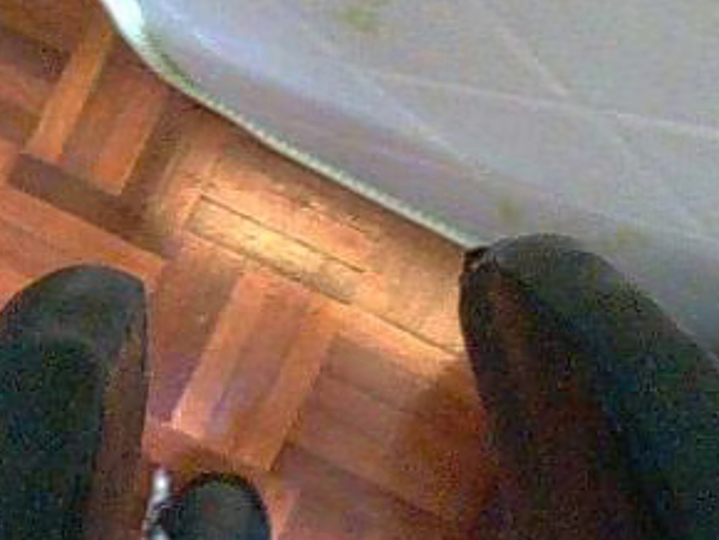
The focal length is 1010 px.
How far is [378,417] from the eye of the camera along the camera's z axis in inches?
27.30

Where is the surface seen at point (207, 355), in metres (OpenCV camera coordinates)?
(-0.107, 0.059, 0.693)

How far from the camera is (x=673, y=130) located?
247mm

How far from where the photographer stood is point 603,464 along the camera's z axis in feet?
0.236

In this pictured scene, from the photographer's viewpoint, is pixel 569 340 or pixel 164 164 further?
pixel 164 164

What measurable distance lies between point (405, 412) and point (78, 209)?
10.61 inches

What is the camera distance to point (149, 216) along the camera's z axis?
2.269 ft

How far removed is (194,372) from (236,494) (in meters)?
0.089

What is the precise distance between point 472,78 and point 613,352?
212 millimetres

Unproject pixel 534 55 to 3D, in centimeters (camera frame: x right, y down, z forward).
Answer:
(4.2, -5.2, 24.3)

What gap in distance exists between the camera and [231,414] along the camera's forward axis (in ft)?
2.274

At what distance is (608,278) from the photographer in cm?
8.6

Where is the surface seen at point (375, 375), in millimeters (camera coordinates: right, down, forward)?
(10, 72, 693)

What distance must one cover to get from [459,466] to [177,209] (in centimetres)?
26.5

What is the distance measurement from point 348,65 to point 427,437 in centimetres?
41.6

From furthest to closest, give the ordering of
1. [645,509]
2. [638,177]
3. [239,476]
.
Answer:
[239,476] > [638,177] > [645,509]

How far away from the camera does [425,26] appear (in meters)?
0.261

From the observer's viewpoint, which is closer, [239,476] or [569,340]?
[569,340]

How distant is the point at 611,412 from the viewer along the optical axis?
0.071 m

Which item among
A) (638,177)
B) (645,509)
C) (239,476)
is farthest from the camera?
(239,476)

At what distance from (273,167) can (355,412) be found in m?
0.179

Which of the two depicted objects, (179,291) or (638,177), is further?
(179,291)

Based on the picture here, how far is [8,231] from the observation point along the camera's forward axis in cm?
69.1
